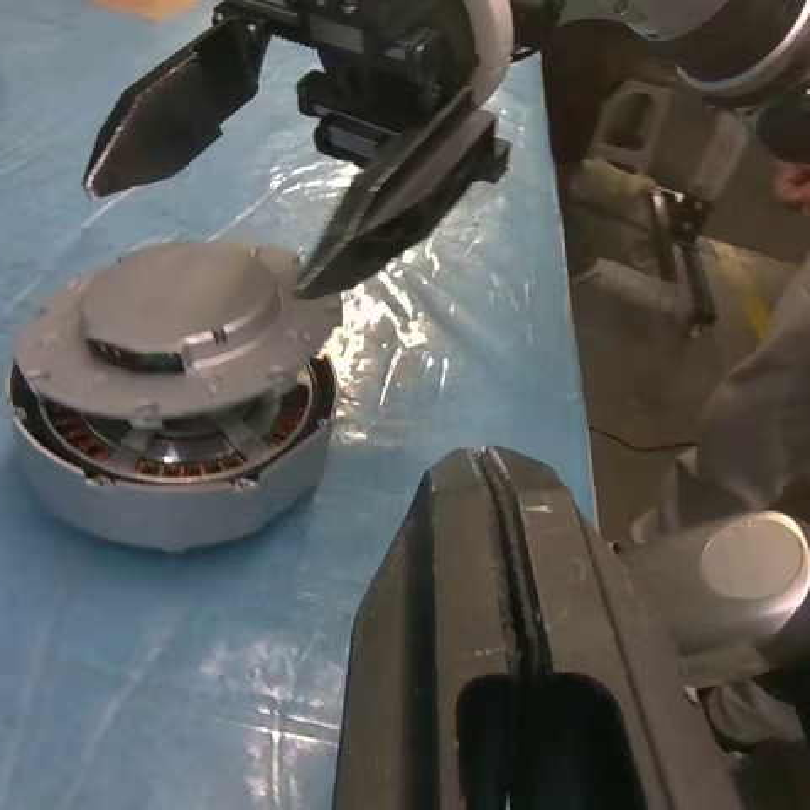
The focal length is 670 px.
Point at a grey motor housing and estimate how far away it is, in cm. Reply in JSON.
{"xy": [174, 392], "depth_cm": 17.0}
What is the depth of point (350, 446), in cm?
23.6
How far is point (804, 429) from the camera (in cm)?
92.7
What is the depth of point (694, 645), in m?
0.409
